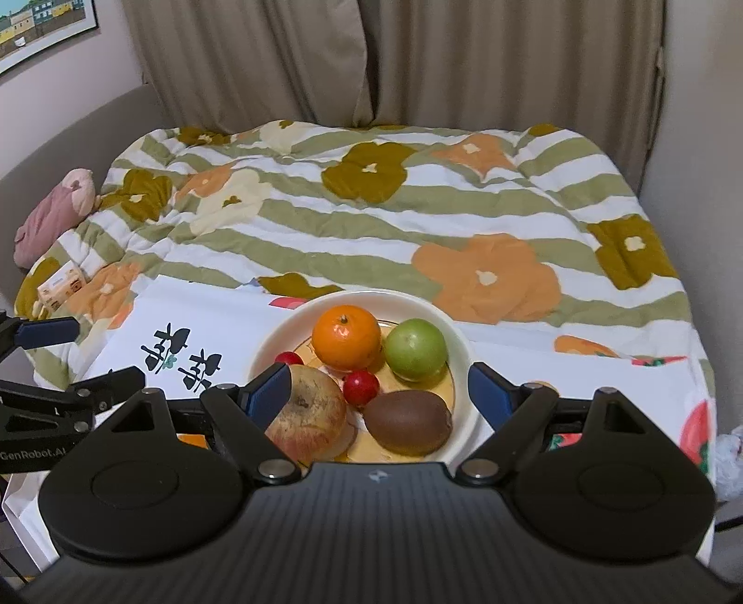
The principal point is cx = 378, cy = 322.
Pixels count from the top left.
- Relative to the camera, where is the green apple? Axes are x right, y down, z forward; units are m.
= (0.033, 0.055, 0.274)
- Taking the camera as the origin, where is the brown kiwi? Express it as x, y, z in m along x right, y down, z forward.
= (0.026, 0.098, 0.237)
